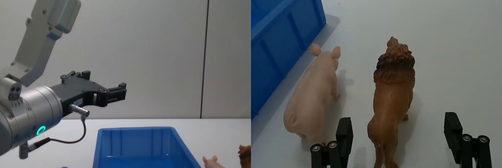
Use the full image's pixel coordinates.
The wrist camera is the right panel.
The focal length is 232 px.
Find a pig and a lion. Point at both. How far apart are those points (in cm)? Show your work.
Pig: pixel (314, 98), depth ~ 18.1 cm
Lion: pixel (393, 91), depth ~ 16.7 cm
Difference across the image ~ 6.2 cm
Depth difference = 18.1 - 16.7 = 1.4 cm
Total distance = sqrt(difference across the image**2 + depth difference**2) = sqrt(6.2**2 + 1.4**2) = 6.4 cm
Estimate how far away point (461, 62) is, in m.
0.268
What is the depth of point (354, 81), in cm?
25.3
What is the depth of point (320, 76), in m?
0.194
